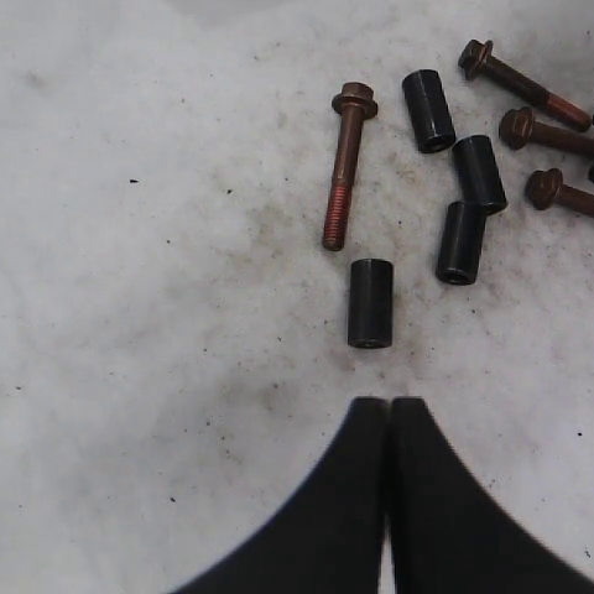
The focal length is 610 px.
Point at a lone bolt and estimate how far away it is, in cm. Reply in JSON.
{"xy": [344, 162], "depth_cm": 25.8}
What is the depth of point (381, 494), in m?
0.093
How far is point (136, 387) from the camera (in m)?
0.219
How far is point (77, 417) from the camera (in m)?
0.211
